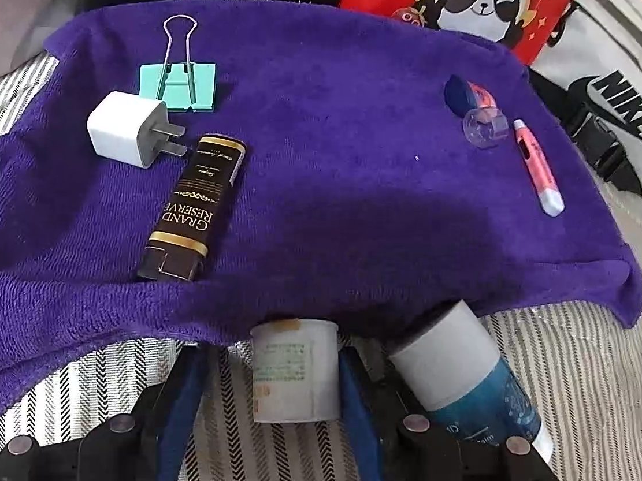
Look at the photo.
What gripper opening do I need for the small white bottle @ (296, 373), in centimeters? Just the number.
2.7
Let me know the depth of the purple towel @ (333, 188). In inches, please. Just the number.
6.4
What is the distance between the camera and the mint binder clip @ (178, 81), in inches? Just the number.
6.5
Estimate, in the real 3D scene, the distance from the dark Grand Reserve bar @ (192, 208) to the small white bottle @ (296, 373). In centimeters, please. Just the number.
7.3
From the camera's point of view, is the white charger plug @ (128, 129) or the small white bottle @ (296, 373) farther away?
white charger plug
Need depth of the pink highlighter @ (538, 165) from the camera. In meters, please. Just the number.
0.187
